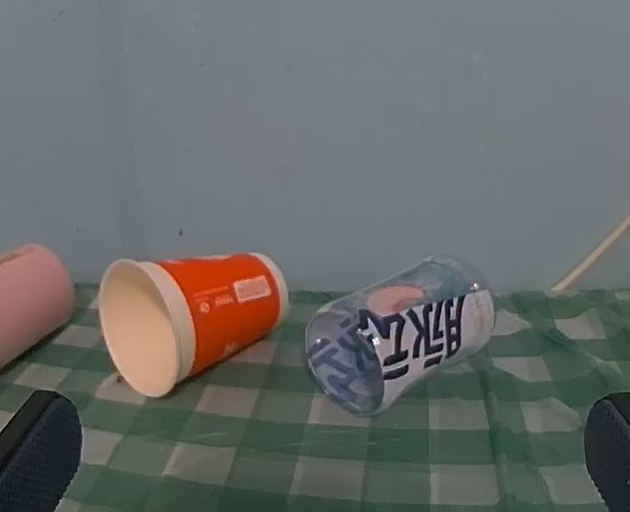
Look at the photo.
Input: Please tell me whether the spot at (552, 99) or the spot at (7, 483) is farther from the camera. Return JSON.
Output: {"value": "spot at (552, 99)"}
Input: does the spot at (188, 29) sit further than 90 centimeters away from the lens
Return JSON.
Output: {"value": false}
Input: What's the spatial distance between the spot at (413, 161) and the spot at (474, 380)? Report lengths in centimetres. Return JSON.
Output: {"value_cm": 18}
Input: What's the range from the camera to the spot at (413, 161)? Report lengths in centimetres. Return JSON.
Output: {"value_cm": 46}
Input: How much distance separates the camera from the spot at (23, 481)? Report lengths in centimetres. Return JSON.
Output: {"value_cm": 9}
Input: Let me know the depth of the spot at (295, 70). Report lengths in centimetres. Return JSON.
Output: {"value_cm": 45}
